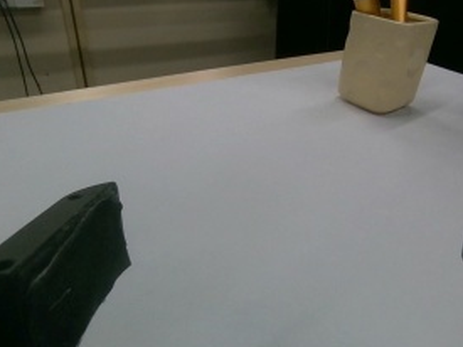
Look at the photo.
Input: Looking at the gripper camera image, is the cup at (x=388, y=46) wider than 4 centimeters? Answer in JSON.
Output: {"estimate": true}
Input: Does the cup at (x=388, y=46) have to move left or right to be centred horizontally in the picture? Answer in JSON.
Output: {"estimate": "left"}
